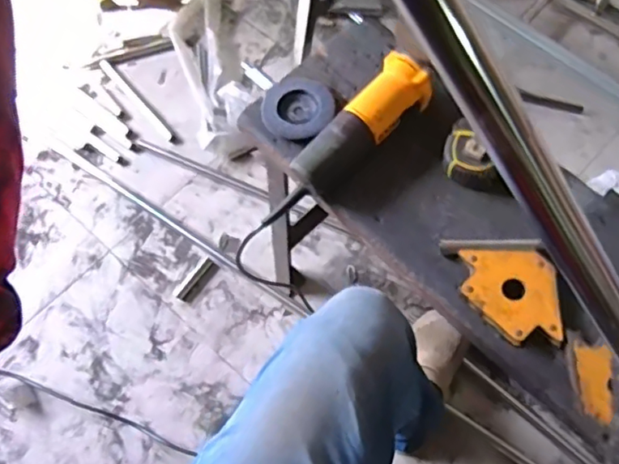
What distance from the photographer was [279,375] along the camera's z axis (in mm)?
512

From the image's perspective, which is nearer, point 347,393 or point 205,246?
point 347,393

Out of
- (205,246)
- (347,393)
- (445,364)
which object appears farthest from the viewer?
(205,246)

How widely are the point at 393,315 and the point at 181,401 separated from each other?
2.021 feet

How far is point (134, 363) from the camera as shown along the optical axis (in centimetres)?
105.9

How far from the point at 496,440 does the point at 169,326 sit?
62.9 centimetres

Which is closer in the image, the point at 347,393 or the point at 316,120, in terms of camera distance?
the point at 347,393

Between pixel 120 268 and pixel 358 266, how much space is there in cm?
46.3

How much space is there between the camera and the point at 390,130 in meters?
0.720

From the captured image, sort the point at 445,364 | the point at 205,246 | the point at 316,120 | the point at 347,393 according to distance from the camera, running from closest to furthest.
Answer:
the point at 347,393, the point at 316,120, the point at 445,364, the point at 205,246

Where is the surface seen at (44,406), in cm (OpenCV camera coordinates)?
(-46.6, 31.5, 103.6)

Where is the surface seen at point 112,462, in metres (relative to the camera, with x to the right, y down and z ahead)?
(-0.336, 0.402, 0.980)

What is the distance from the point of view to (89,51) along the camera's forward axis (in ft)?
4.580

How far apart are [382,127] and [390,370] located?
0.321 m

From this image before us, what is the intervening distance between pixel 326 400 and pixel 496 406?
57.7cm

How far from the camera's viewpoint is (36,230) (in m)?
1.189

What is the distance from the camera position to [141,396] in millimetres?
1028

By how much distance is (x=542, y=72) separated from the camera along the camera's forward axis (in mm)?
1210

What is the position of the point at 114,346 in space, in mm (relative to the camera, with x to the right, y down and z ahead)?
(-355, 218, 1076)

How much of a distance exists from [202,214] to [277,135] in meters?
0.464

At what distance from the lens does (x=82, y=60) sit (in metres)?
1.398

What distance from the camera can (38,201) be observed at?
3.961 feet

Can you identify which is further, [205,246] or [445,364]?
[205,246]
